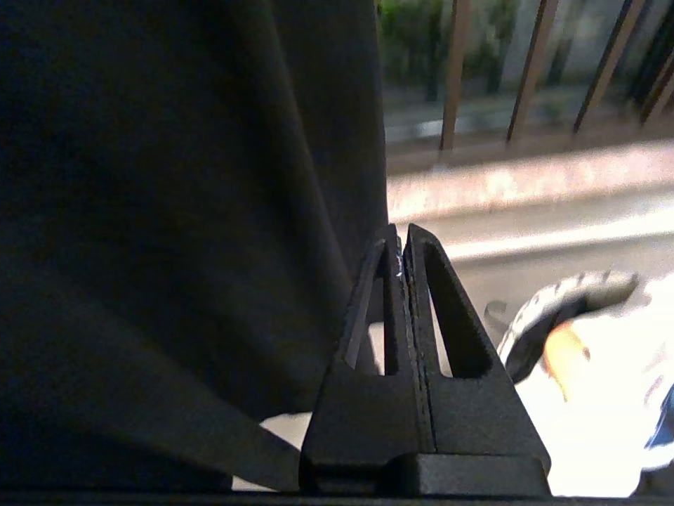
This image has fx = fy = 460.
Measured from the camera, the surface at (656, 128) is 88.0 cm away.
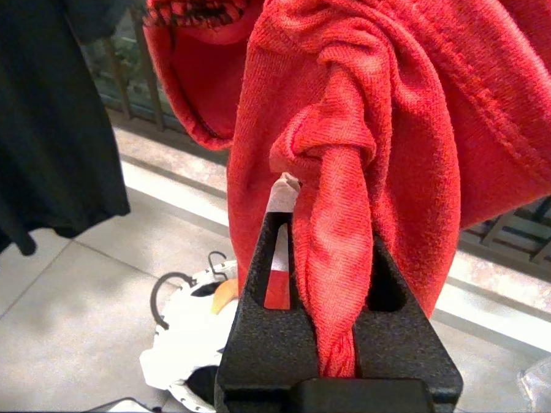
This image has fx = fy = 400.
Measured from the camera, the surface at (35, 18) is 53.5 cm away.
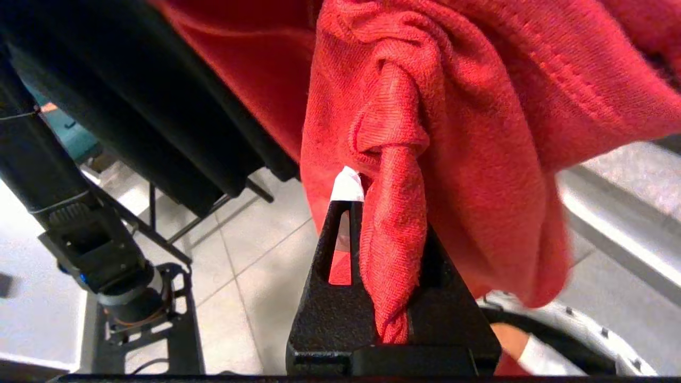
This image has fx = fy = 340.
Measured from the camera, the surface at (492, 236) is 14.8 cm away.
